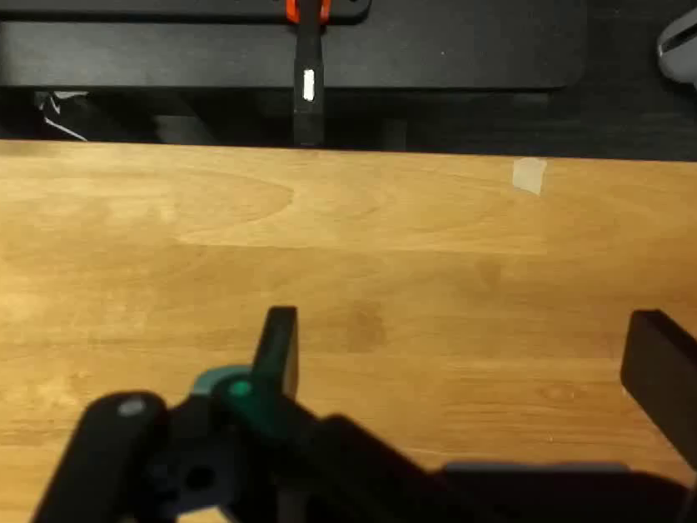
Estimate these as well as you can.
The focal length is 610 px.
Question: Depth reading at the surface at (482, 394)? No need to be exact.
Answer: about 45 cm

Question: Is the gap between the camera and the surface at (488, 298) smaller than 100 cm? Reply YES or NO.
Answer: YES

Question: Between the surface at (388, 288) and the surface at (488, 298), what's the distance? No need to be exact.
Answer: about 7 cm

